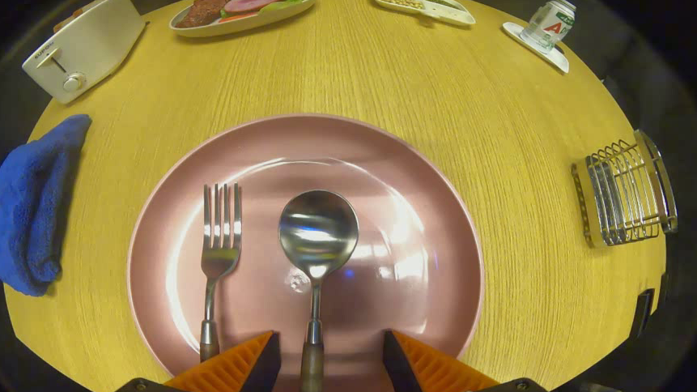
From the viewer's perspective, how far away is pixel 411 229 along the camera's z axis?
0.526 ft

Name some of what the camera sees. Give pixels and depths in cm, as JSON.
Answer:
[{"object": "spoon", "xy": [316, 257], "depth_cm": 14.1}]

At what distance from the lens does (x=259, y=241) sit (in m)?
0.154

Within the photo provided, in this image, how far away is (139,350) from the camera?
11.8cm

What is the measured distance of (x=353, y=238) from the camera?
0.486ft

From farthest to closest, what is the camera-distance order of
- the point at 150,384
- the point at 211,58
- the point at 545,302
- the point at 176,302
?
the point at 211,58
the point at 545,302
the point at 176,302
the point at 150,384

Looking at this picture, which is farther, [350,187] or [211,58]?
[211,58]

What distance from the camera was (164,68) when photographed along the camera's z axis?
225 mm

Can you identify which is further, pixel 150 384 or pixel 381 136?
pixel 381 136

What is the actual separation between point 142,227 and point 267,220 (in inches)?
3.20

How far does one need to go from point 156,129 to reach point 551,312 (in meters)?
0.394

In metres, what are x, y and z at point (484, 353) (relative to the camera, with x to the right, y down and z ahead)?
(0.103, 0.126, 0.142)

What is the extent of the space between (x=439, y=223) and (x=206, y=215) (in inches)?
5.73

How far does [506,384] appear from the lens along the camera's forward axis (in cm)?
5.9

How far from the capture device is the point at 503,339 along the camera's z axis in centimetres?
14.6

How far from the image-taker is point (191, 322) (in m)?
0.127

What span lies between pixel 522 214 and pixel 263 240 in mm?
198

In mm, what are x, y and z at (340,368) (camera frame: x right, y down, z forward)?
(-4, 116, 126)
